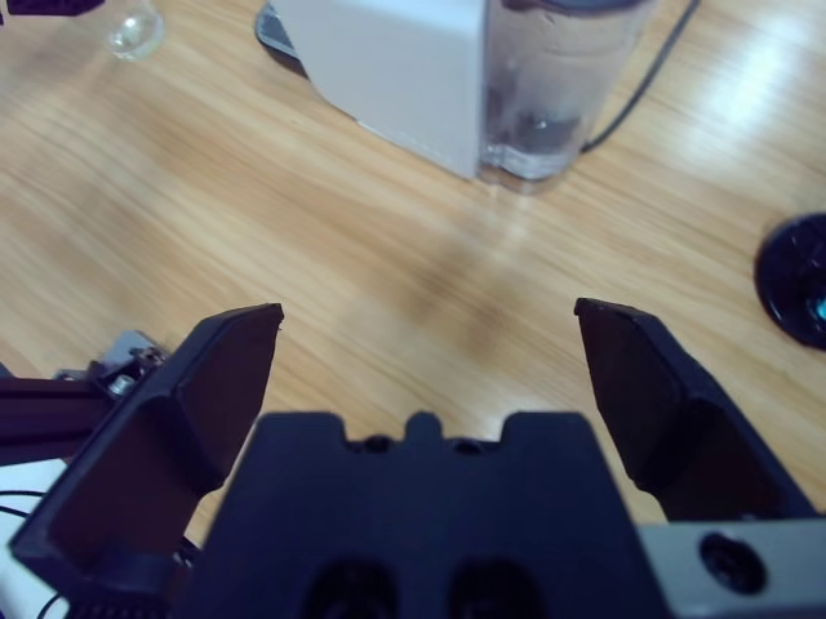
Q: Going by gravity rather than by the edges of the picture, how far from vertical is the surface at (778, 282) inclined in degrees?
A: 83
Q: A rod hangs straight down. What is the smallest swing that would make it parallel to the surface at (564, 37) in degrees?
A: 6
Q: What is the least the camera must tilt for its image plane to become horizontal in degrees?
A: 15
